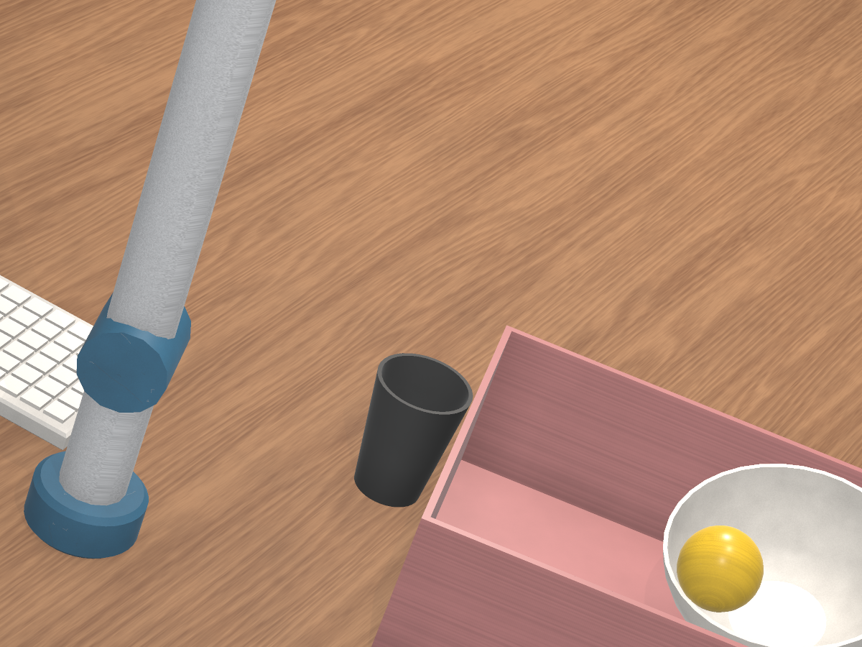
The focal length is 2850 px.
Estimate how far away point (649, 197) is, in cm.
250.4
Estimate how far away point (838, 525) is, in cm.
196.4
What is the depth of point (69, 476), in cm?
184.4
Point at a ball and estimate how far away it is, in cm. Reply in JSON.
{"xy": [720, 569], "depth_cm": 184.2}
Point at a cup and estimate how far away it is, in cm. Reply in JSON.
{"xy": [409, 426], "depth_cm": 196.0}
